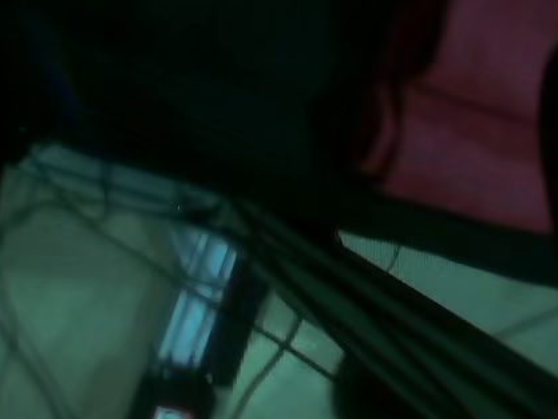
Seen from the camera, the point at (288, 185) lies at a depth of 20 cm.
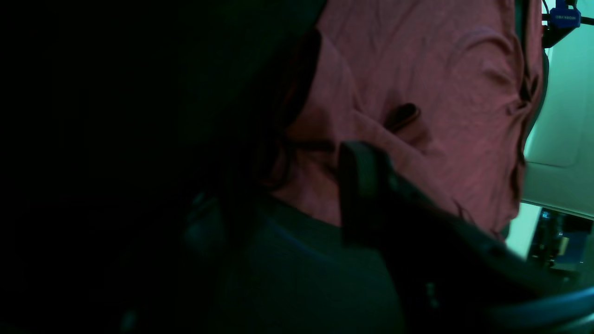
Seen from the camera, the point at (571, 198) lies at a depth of 59 cm.
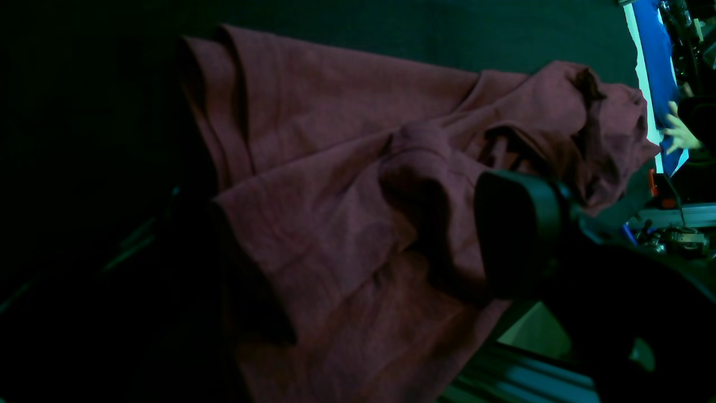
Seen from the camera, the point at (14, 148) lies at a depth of 7 cm.
